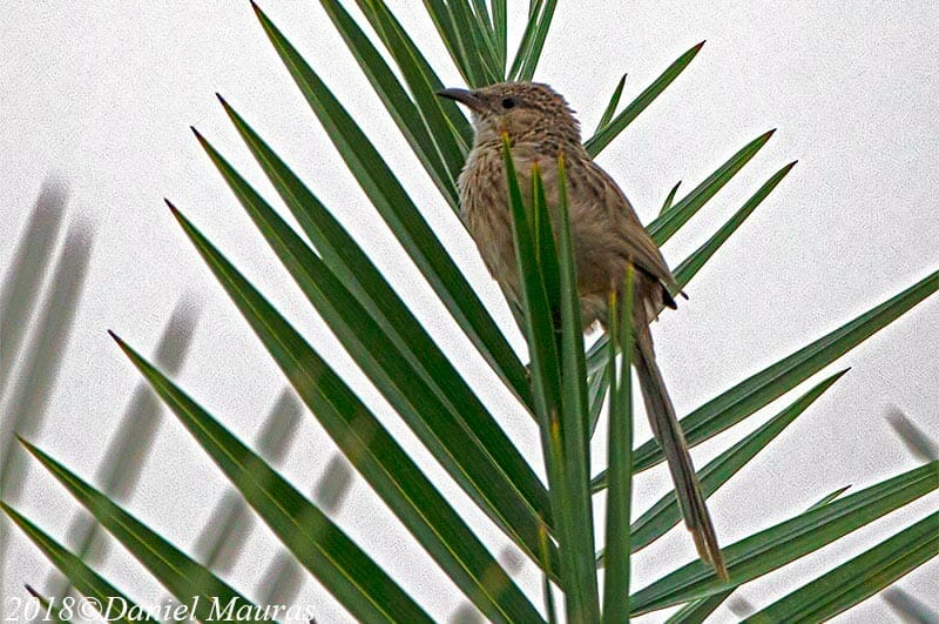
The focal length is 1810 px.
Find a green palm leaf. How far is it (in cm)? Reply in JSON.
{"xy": [639, 104], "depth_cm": 71.3}
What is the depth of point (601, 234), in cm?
85.8
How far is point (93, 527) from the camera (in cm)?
39.1
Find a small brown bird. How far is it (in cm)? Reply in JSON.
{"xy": [590, 241], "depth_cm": 85.8}
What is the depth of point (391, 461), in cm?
49.5
